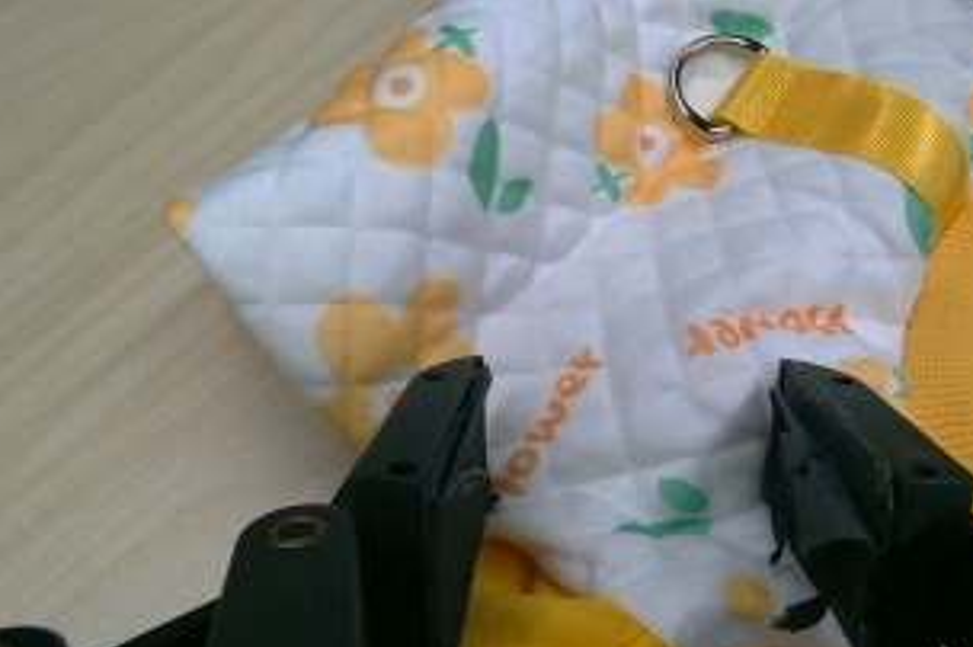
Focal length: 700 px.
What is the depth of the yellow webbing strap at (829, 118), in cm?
12.2
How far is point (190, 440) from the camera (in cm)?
12.4
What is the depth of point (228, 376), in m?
0.13
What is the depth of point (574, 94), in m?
0.12
